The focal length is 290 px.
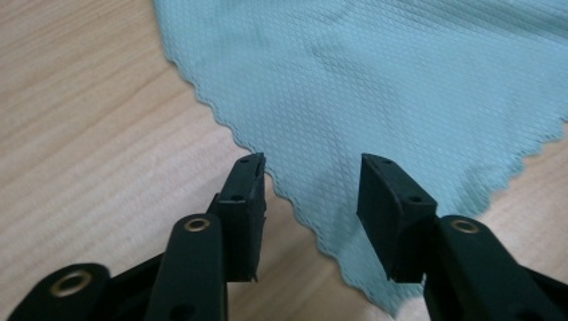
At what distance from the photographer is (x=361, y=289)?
0.107 metres

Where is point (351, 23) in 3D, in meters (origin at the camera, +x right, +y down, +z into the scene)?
(0.034, -0.070, 0.147)

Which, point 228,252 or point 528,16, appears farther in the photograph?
point 528,16

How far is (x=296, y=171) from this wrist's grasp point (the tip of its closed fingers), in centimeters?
1.0

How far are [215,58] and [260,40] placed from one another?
0.079ft

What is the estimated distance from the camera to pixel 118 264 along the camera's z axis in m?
0.108

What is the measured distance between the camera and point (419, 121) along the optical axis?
0.429 feet

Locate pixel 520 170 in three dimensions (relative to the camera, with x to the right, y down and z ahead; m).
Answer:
(0.102, 0.004, 0.124)

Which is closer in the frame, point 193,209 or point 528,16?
point 193,209

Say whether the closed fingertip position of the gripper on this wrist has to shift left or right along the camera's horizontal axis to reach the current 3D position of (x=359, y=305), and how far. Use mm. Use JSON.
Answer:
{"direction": "right", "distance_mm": 18}

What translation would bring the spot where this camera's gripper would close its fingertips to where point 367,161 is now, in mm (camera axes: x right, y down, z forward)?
(16, -7, -23)

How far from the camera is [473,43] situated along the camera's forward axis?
146mm

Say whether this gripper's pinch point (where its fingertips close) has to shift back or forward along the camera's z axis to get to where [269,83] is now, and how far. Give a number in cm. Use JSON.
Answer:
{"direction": "forward", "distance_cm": 2.2}

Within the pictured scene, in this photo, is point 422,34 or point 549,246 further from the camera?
point 422,34

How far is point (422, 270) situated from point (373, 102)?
3.24 inches

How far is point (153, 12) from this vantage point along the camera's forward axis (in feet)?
0.485

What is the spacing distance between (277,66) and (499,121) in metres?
0.105

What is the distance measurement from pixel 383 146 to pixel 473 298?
79 mm

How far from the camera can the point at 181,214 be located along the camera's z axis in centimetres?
11.5

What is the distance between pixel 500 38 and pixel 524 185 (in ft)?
0.253

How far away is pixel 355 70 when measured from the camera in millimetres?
138

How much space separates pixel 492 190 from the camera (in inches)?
4.76

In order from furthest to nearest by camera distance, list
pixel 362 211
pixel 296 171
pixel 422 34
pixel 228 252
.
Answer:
pixel 422 34, pixel 296 171, pixel 362 211, pixel 228 252

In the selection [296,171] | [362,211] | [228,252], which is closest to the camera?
[228,252]

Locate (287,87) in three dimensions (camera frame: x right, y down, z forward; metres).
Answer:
(0.001, -0.034, 0.135)

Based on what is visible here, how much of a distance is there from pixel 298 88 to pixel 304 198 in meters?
0.052

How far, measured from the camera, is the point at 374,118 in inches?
5.16
